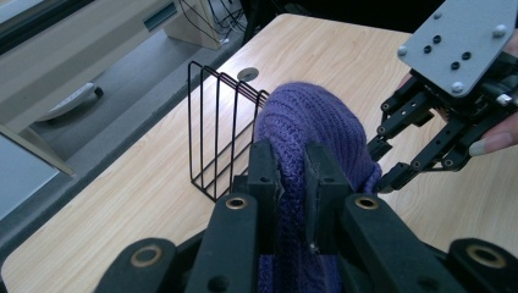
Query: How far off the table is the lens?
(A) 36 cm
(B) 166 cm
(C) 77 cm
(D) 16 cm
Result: (A)
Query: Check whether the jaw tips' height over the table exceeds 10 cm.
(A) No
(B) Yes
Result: (B)
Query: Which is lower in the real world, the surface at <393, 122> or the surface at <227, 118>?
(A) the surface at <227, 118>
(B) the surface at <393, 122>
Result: (A)
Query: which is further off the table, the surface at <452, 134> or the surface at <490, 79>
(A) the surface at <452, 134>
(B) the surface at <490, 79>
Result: (B)
